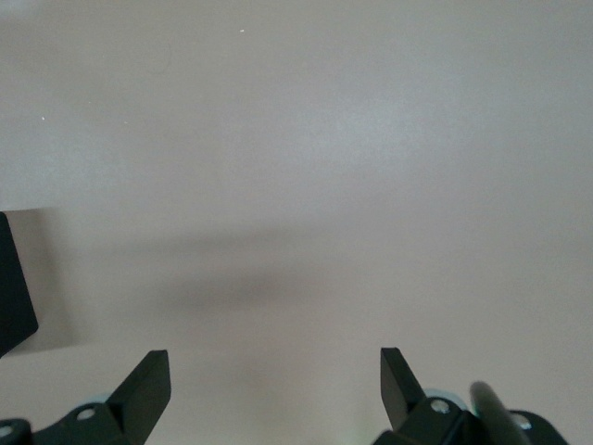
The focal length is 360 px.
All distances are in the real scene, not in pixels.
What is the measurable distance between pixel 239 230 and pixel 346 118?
0.834 feet

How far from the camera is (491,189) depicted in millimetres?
586

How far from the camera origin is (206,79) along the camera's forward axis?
0.57m

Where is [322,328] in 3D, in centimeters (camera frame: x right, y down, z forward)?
(4.2, 18.3, 62.8)

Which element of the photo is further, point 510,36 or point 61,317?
point 61,317

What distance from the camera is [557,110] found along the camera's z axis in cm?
56.5

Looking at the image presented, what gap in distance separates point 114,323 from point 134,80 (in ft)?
1.38

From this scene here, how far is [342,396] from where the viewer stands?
25.42 inches

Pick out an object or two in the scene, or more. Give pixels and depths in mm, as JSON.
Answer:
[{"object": "box", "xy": [14, 288], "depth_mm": 588}]

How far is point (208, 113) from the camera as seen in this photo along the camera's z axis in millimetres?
580

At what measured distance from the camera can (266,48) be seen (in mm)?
564

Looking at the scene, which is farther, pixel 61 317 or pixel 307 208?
pixel 61 317

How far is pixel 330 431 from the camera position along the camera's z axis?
2.155 ft

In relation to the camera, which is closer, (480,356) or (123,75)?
(123,75)

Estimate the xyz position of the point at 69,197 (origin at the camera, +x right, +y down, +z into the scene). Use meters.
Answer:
(-0.392, -0.046, 0.606)

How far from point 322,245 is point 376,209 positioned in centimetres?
10.8

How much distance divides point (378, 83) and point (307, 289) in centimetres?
35.7

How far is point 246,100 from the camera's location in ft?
1.89
